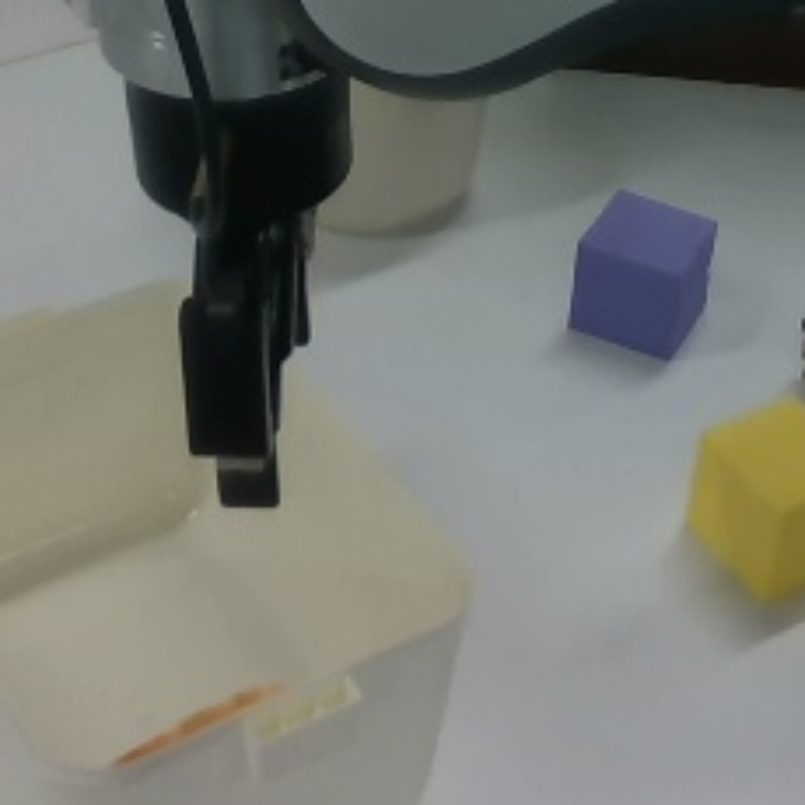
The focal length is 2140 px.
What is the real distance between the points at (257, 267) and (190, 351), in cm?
3.7
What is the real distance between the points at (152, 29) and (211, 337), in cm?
10.4
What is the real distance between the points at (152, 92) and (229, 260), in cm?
6.3
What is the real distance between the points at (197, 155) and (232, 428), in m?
0.095
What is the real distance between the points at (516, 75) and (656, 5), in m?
0.043
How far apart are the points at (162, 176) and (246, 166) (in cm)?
3.1
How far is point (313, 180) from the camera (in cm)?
70.5
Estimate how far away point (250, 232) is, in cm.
70.3
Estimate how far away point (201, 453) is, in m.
0.709
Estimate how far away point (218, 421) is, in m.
0.717
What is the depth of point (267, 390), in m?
0.727
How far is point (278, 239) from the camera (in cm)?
73.7
